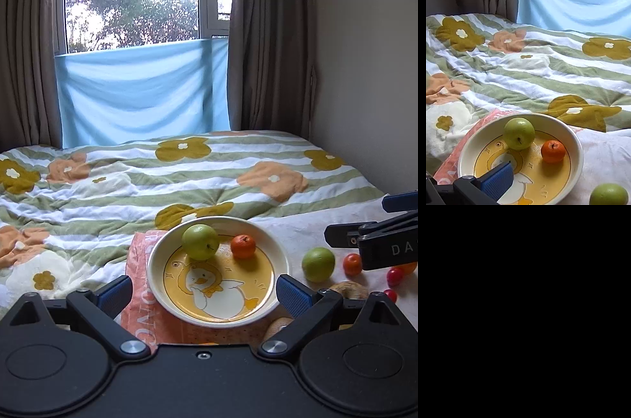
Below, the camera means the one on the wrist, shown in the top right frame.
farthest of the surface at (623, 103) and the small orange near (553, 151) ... The surface at (623, 103).
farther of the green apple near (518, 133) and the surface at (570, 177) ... The green apple near (518, 133).
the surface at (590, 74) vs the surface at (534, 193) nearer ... The surface at (534, 193).
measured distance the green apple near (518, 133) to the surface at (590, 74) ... 62.9 centimeters.
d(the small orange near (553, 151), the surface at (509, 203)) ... 10.5 centimeters.
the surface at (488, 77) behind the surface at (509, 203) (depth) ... 71.2 centimeters.
